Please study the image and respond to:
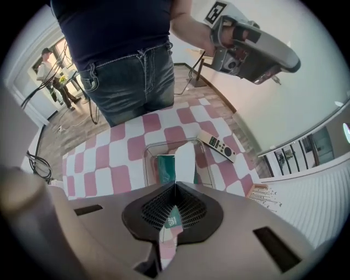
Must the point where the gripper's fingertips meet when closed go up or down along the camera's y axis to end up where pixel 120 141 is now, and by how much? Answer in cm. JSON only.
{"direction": "up", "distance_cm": 4.5}

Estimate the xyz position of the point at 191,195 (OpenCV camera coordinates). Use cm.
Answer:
(1.6, 5.6, 7.3)

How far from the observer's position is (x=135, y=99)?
0.235 m

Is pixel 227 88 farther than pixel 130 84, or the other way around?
pixel 227 88

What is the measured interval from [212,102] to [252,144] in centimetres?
96.4

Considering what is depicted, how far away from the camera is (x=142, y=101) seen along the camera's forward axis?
26.2 cm

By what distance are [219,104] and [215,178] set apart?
1449 mm

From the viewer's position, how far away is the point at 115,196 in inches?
2.71

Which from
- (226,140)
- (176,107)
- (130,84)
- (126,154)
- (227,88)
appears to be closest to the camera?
(130,84)

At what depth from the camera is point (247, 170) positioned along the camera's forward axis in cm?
23.8

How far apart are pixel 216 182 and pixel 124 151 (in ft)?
1.003

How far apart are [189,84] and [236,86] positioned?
0.854 m

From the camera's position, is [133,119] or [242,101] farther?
[242,101]

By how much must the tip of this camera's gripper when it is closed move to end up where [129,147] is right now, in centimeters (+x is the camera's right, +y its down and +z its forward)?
(-14.3, -2.4, 14.0)

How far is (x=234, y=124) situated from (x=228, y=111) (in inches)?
9.63

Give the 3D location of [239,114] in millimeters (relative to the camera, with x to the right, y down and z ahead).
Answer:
(1059, -415, 1135)

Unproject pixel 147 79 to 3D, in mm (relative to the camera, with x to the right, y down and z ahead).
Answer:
(-83, -170, 201)

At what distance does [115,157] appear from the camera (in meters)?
0.230

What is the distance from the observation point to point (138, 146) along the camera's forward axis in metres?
0.251

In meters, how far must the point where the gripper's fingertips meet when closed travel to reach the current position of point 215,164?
0.195

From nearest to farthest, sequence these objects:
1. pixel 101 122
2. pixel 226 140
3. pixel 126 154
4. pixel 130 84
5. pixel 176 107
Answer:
pixel 130 84 → pixel 126 154 → pixel 226 140 → pixel 176 107 → pixel 101 122

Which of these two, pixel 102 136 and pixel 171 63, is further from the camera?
pixel 102 136

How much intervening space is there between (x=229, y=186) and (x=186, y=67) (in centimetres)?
254.4

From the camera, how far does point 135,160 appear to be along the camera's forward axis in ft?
0.763

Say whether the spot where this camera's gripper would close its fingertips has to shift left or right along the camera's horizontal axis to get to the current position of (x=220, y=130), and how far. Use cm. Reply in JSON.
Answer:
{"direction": "right", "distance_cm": 18.0}

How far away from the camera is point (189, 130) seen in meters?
0.284

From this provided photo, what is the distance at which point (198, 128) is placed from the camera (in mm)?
290
